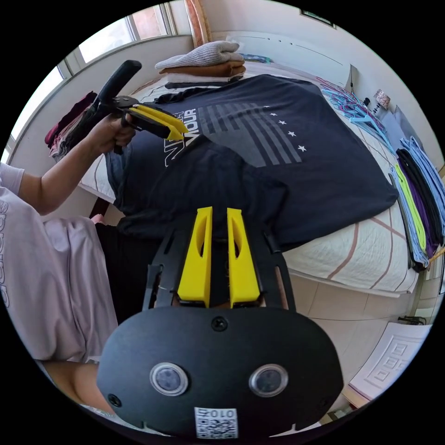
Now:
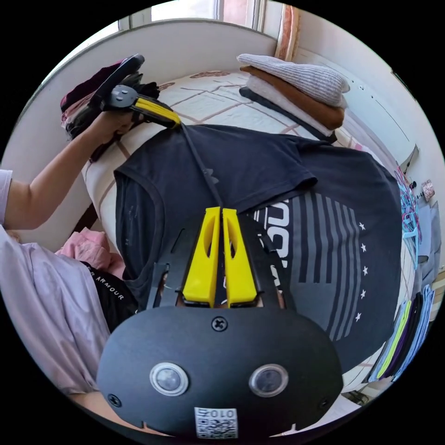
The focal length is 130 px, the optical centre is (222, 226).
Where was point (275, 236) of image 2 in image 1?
[188, 125]
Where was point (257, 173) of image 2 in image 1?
[176, 113]
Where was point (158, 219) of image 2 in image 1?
[129, 148]
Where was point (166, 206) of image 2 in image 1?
[132, 143]
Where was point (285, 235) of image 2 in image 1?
[195, 123]
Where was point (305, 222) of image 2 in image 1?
[207, 115]
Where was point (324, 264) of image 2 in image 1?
[228, 124]
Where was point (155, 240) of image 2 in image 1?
[128, 155]
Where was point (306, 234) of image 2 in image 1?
[209, 118]
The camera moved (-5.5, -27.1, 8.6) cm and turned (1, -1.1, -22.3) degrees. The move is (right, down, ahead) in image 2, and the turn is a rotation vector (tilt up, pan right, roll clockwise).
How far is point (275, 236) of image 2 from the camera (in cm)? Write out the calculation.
Same point in image 1: (188, 125)
Lens distortion: too large to triangulate
Depth ≈ 17.6 cm
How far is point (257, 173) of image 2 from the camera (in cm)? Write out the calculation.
Same point in image 1: (176, 113)
Lens distortion: too large to triangulate
Depth ≈ 20.7 cm
